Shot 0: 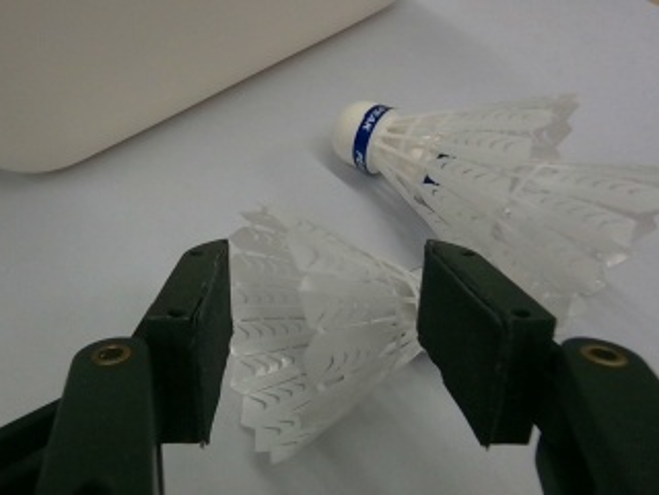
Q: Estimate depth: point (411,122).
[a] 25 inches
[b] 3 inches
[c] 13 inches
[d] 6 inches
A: d
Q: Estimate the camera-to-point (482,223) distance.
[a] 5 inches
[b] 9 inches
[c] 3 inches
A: a
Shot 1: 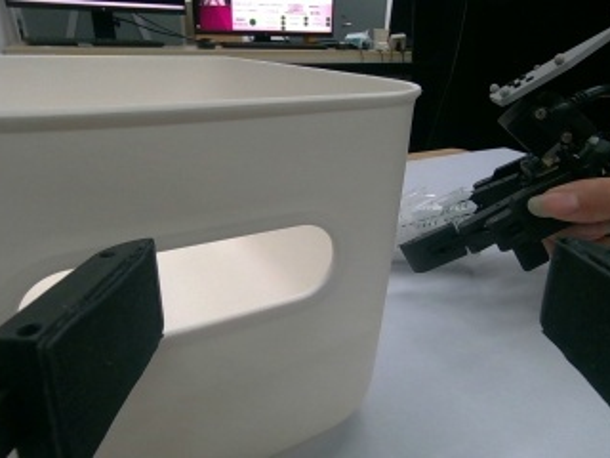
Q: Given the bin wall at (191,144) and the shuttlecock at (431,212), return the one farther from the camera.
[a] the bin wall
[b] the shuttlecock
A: b
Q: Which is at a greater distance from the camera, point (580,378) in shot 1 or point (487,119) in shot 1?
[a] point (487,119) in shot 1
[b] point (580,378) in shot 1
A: a
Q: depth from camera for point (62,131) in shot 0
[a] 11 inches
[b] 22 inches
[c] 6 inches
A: c
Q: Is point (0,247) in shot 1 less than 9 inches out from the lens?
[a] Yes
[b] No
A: a
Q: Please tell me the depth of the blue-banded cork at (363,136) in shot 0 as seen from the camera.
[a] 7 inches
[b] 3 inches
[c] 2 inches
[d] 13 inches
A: a
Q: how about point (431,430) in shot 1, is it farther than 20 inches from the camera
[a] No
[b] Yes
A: a
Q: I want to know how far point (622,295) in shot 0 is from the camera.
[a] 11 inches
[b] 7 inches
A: b
